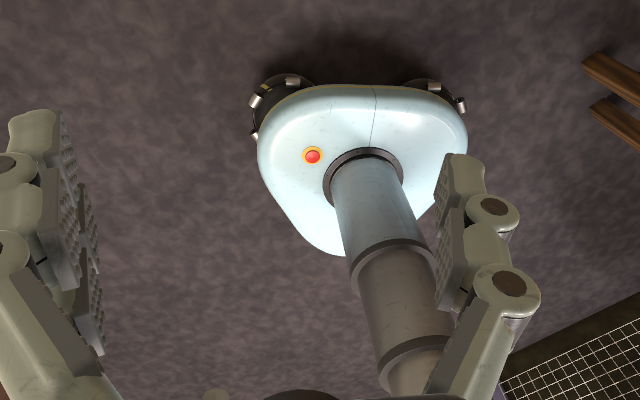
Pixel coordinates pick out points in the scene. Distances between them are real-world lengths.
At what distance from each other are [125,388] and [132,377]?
9.8 centimetres

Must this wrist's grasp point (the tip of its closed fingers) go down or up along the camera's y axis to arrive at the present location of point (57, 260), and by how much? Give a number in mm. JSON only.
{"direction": "down", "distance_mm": 22}

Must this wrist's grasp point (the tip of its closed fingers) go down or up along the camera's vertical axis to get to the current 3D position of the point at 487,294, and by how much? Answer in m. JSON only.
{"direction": "down", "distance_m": 0.030}

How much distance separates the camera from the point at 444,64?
1.146 m

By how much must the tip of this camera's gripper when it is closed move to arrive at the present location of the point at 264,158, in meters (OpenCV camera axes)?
(-0.109, -0.085, 0.820)

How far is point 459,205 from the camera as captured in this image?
130mm

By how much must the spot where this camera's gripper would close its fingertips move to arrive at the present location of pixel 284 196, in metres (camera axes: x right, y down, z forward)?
(-0.069, 0.001, 0.888)

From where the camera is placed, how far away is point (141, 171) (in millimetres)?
1244

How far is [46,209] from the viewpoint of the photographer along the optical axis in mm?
88

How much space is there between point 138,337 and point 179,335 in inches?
6.26

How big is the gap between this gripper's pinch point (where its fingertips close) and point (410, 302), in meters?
0.565

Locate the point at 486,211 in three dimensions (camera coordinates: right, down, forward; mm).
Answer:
(47, 3, 120)

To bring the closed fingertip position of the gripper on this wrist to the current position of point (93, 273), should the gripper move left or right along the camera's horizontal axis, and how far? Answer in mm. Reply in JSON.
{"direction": "left", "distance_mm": 45}

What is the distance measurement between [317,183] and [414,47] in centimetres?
44.6

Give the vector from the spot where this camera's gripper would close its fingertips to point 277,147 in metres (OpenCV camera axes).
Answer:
(-0.078, -0.108, 0.802)

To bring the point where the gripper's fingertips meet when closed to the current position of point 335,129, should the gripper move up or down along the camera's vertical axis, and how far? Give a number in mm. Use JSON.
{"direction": "up", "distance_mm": 146}

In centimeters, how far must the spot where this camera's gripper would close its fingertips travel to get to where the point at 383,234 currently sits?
64.3

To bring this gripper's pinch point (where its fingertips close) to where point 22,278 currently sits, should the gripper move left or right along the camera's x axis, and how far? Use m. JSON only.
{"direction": "left", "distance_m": 0.035}

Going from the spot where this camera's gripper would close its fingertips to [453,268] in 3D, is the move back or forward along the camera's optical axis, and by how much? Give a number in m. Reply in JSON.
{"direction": "back", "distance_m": 0.040}

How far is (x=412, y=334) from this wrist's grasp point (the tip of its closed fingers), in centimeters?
53.8
